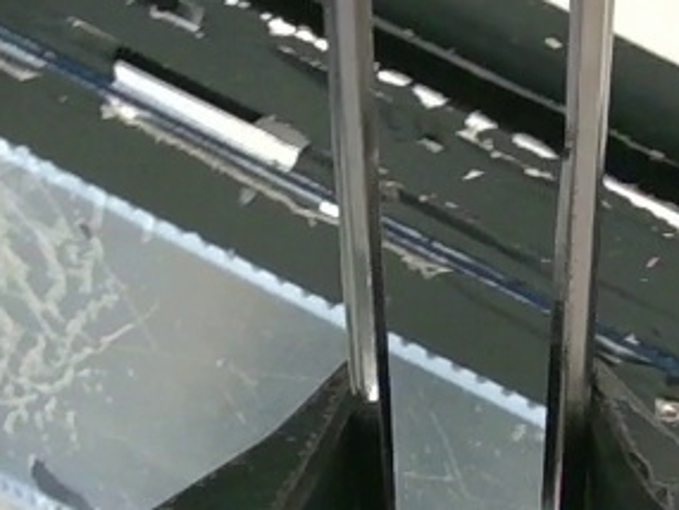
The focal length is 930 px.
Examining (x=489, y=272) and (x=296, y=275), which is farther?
(x=296, y=275)

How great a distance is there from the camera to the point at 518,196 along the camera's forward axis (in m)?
0.288

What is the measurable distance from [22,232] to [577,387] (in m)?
0.353

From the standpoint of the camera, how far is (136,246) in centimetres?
39.9

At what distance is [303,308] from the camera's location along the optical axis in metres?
0.376

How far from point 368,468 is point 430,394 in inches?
10.20

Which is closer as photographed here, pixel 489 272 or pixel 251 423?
pixel 489 272

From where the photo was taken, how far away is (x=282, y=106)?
310 millimetres

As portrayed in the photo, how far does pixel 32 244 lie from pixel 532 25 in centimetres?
26.8

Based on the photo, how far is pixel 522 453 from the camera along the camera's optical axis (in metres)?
0.378

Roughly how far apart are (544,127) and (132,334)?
250 millimetres

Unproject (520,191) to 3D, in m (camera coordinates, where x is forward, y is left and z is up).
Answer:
(0.286, -0.057, 0.020)

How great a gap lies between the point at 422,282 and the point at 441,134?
0.065m

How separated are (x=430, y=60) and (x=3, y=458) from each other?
476 mm

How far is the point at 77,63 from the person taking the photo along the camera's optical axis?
0.339 m

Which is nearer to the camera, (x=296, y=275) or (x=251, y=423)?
(x=296, y=275)

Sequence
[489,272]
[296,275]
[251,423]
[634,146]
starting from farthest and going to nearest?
[251,423]
[296,275]
[489,272]
[634,146]

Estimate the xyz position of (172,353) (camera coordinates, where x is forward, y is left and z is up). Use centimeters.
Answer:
(44.8, 7.6, -4.6)

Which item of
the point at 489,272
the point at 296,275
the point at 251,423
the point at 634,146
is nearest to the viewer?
the point at 634,146

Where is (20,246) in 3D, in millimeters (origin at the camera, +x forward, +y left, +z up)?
(442, 141, 4)

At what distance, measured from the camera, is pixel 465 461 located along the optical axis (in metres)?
0.401

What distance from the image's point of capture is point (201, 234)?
1.220 feet

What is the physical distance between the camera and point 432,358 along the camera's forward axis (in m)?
0.360
